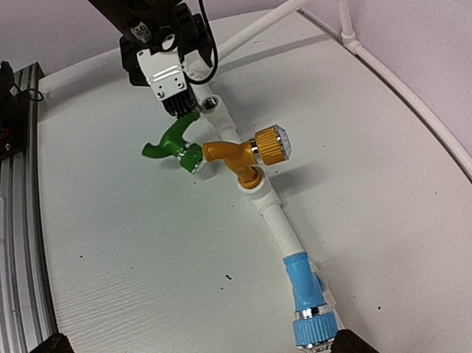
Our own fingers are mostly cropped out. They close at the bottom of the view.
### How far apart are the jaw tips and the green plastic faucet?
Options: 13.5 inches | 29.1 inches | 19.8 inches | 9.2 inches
13.5 inches

